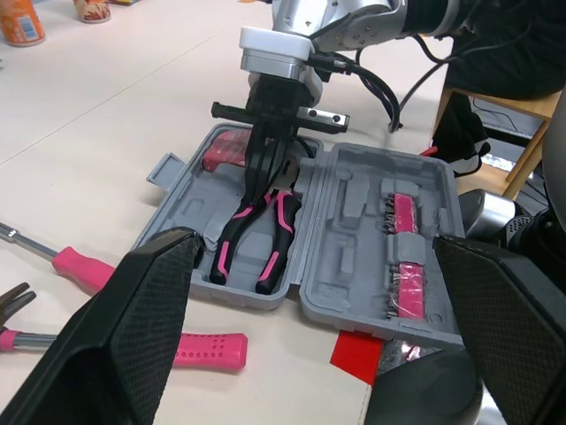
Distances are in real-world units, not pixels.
Query: Checking: how far is the spot at 257,207 from the spot at 418,158?
Result: roughly 17.3 cm
Query: Distance from camera: which is greater, the spot at 348,372 or the spot at 286,249?
Result: That's the spot at 286,249.
Query: How far is the spot at 513,262 from me, looking through this camera?
Result: Roughly 7.4 cm from the viewpoint.
Query: how far away is the spot at 20,145 from the camera in this shot
Result: It's roughly 37.3 cm from the lens.
Query: Camera distance of the spot at 257,207?
Result: It's 30.1 cm away.
Query: Give me the range from the camera to the spot at 418,158.
Result: The depth is 35.3 cm.
Query: Estimate the camera's range to the spot at 195,150.
Result: It's about 36.7 cm away.
